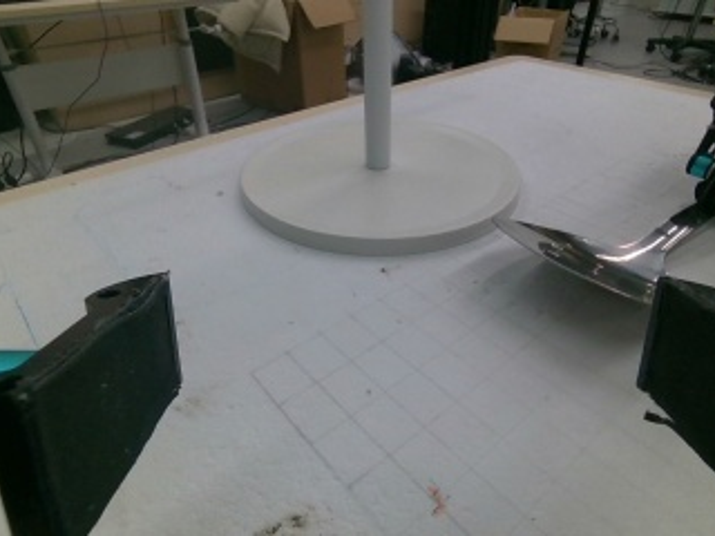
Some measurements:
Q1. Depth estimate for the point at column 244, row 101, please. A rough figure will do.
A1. It's roughly 257 cm from the lens.

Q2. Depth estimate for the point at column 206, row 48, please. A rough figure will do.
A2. It's roughly 244 cm from the lens.

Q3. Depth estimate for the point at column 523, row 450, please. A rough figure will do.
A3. It's roughly 19 cm from the lens.

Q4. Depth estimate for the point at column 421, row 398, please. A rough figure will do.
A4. It's roughly 21 cm from the lens.

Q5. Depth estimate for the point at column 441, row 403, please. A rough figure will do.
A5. It's roughly 21 cm from the lens.

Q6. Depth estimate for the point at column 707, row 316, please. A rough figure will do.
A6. It's roughly 8 cm from the lens.

